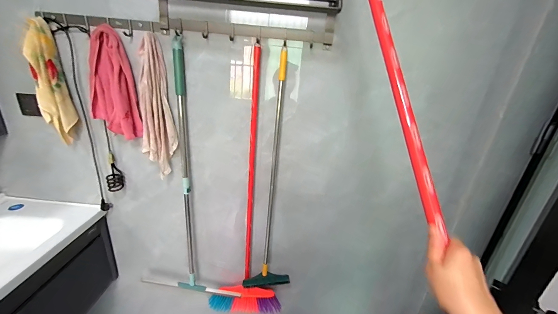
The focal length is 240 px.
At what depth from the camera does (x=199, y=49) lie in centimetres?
83.4

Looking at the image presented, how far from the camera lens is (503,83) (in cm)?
79.4

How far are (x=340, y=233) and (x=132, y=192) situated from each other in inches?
40.03

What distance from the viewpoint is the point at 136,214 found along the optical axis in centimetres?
111.3

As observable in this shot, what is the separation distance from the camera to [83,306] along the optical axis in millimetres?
980

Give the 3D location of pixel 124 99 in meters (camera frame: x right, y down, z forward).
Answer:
(-0.567, -0.210, 0.872)

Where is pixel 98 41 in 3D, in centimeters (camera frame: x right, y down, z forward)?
(-59.7, -38.1, 78.6)

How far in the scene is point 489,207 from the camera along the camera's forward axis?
908 millimetres

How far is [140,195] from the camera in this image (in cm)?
107.7

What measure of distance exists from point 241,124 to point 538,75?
97.8 cm

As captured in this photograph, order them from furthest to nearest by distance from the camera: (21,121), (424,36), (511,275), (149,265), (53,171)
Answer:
(149,265), (53,171), (21,121), (424,36), (511,275)

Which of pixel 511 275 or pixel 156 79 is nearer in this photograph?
pixel 511 275

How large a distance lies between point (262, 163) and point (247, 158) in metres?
0.069

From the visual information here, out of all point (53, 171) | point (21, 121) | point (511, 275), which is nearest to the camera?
point (511, 275)

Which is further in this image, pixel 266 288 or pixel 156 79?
pixel 266 288

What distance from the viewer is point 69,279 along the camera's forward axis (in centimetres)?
92.7

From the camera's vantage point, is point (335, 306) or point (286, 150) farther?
point (335, 306)

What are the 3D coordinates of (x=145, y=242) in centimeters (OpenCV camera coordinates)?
(-65.5, 42.0, 116.5)

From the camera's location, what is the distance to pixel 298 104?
36.22 inches

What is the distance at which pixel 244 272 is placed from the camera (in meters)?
1.123

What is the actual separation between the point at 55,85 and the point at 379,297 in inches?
65.38

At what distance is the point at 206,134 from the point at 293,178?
42.9cm

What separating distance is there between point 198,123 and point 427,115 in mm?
860
